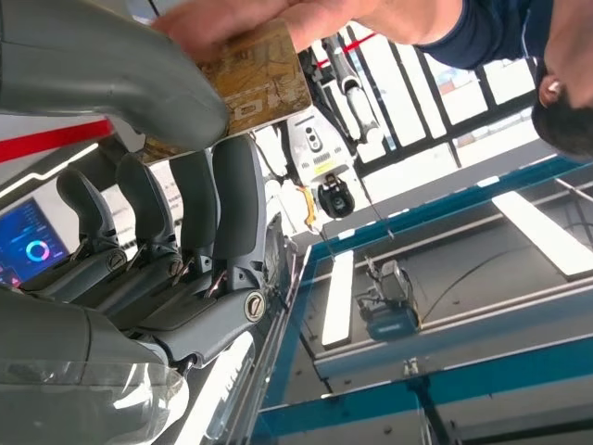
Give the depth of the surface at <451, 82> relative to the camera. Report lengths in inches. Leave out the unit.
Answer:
121.6
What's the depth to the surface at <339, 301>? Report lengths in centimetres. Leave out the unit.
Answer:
241.6
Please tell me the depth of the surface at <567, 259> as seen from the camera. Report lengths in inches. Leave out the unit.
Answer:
70.7
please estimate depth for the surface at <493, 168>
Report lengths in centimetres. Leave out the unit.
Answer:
299.9
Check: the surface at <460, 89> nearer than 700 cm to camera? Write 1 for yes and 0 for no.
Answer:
1
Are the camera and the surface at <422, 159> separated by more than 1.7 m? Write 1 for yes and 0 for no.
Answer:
1
